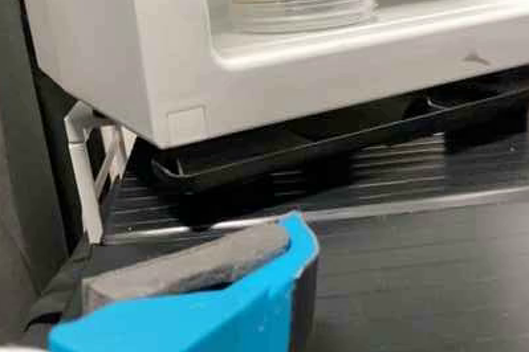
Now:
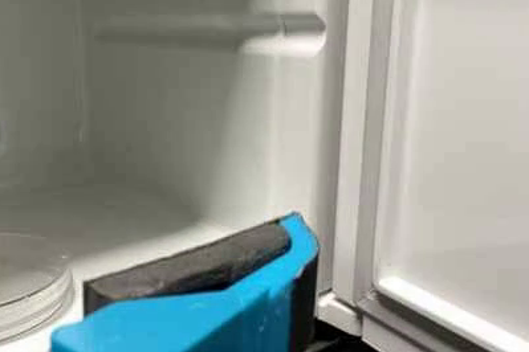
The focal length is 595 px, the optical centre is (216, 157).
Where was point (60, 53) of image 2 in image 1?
out of view
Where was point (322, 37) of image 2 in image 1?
out of view
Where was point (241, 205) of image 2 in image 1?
out of view
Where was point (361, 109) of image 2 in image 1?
out of view
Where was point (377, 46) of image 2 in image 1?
out of view
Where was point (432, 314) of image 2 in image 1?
out of view
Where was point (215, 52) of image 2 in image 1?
out of view
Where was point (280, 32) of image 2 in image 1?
out of view
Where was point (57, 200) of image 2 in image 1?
out of view
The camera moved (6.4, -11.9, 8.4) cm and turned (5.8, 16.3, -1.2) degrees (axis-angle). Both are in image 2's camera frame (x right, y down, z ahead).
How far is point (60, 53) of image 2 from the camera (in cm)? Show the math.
Same point in image 1: out of view, so can't triangulate
Estimated depth ≈ 49.6 cm
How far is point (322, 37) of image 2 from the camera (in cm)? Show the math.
Same point in image 1: out of view, so can't triangulate
Estimated depth ≈ 30.9 cm
